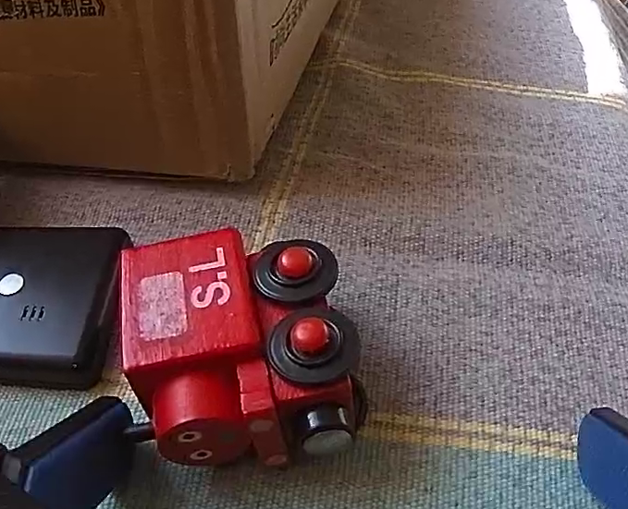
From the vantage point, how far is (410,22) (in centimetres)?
29.4

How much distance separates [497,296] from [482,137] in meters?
0.073

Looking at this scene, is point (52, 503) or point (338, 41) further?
point (338, 41)

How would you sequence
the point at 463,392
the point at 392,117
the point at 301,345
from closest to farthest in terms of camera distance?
the point at 301,345, the point at 463,392, the point at 392,117

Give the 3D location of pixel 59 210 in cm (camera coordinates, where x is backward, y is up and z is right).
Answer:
(-21.0, 1.4, -8.1)

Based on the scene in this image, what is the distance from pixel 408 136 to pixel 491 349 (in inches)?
3.61

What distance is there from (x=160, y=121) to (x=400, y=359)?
95mm

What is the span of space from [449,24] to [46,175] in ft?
0.605

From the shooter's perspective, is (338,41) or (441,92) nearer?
(441,92)

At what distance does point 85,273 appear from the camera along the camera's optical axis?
0.178 metres

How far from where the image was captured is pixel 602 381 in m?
0.160

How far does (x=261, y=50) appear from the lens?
0.191 m

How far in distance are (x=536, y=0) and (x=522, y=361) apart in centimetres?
22.3

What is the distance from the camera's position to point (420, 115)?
241 mm

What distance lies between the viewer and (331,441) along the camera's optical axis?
0.134 meters

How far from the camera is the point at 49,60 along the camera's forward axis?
184 mm

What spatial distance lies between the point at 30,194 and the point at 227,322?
113 mm

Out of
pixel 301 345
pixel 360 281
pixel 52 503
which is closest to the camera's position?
pixel 52 503

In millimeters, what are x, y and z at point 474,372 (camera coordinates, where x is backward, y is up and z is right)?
(-164, -29, 39)

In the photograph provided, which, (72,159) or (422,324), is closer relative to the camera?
(422,324)

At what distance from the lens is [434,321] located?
175mm

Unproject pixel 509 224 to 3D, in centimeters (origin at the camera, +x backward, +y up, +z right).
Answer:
(-19.8, 0.9, 5.8)

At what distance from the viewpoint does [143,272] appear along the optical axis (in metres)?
0.151
